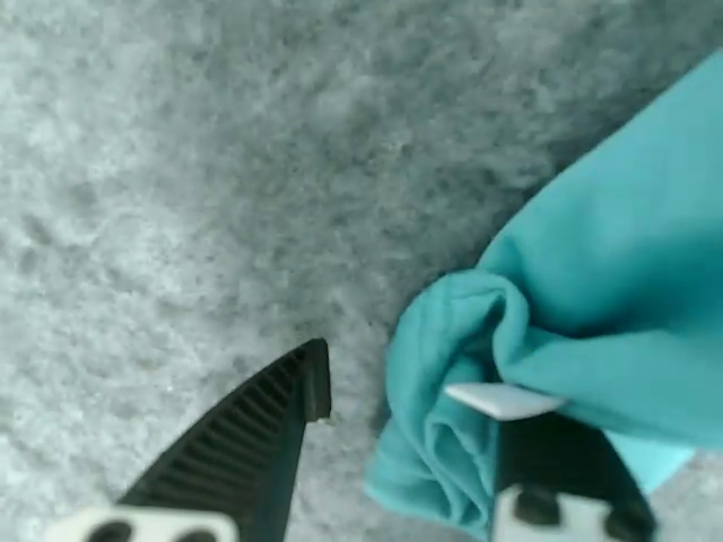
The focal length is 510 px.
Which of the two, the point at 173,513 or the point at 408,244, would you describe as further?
the point at 408,244

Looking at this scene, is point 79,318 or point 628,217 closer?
point 628,217

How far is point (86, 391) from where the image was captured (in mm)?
133

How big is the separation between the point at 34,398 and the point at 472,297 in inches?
4.55

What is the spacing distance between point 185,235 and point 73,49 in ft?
0.139

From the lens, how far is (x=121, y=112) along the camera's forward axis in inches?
4.14

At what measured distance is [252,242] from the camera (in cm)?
11.7

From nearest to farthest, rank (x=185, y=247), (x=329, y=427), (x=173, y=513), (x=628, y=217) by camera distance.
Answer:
(x=173, y=513) → (x=628, y=217) → (x=185, y=247) → (x=329, y=427)

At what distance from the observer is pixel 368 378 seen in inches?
5.19

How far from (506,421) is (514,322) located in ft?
0.061

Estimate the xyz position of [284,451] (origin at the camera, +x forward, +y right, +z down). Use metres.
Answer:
(0.096, -0.014, 0.034)

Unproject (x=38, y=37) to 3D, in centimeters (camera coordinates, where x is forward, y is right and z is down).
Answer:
(9.9, -6.3, -4.6)

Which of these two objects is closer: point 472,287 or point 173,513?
point 173,513

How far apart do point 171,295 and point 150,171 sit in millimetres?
30

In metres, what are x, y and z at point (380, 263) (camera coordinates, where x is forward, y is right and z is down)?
(0.119, 0.005, -0.002)

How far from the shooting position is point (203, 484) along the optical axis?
0.272ft

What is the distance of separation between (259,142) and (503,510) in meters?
0.082

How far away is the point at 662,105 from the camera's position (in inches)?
3.83

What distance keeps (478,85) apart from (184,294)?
0.265ft

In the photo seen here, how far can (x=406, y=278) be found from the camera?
12.0 cm

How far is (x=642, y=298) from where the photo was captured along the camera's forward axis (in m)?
0.098

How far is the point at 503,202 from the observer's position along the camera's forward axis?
11.3 centimetres

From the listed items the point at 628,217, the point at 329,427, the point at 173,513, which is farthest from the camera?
the point at 329,427
